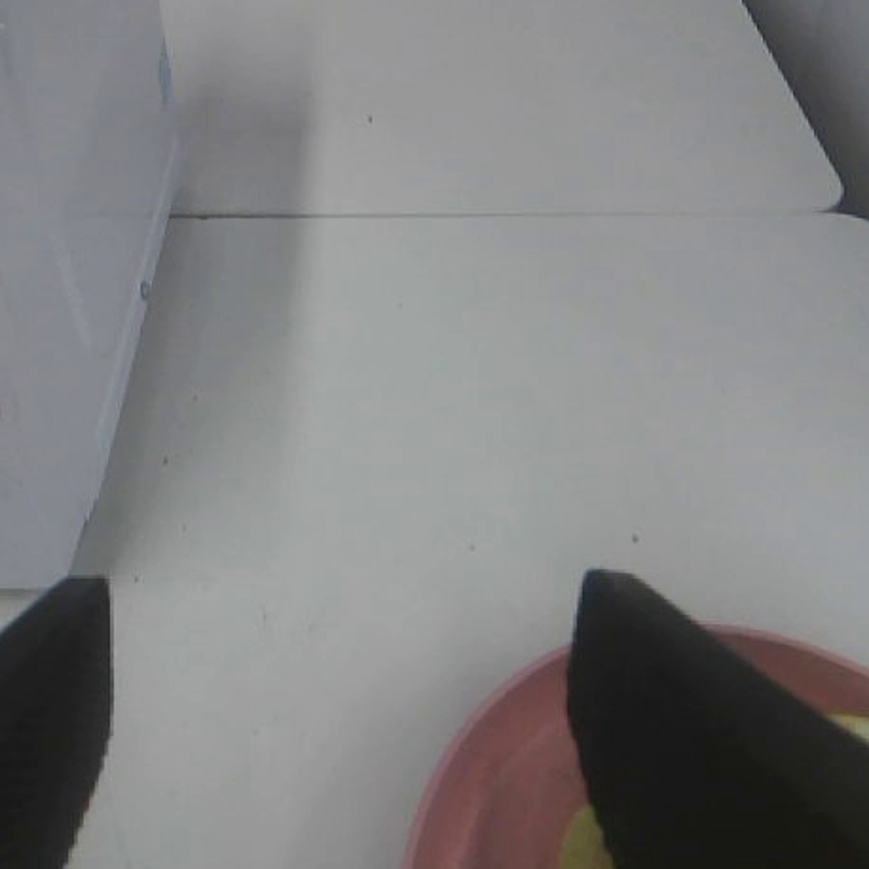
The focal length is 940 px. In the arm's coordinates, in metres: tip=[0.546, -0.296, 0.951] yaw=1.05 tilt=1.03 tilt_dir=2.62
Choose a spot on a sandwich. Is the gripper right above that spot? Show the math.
Sandwich: pixel (585, 850)
Going straight down, the gripper lands: below the image
Offset right in the image ≈ 0.078 m
Offset up in the image ≈ 0.022 m
Image right, in the arm's axes = (cos(yaw), sin(yaw)) = (cos(1.05), sin(1.05)) = (0.498, 0.867)
Image up, in the arm's axes = (-sin(yaw), cos(yaw)) = (-0.867, 0.498)
Move = offset right × image right + offset up × image up = 0.078 × (0.498, 0.867) + 0.022 × (-0.867, 0.498) = (0.020, 0.079) m
New position = tip + move = (0.546, -0.296) + (0.020, 0.079) = (0.566, -0.217) m
Distance to move = √(0.020² + 0.079²) = 0.081 m
Lined up (within 0.02 m)? 0.081 ≥ 0.02, so no
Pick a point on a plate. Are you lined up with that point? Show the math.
Plate: pixel (494, 797)
Going straight down, the gripper lands: below the image
Offset right in the image ≈ 0.052 m
Offset up in the image ≈ 0.039 m
Image right, in the arm's axes = (cos(yaw), sin(yaw)) = (cos(1.05), sin(1.05)) = (0.498, 0.867)
Image up, in the arm's axes = (-sin(yaw), cos(yaw)) = (-0.867, 0.498)
Move = offset right × image right + offset up × image up = 0.052 × (0.498, 0.867) + 0.039 × (-0.867, 0.498) = (-0.008, 0.065) m
New position = tip + move = (0.546, -0.296) + (-0.008, 0.065) = (0.538, -0.231) m
Distance to move = √((-0.008)² + 0.065²) = 0.065 m
Lined up (within 0.02 m)? 0.065 ≥ 0.02, so no
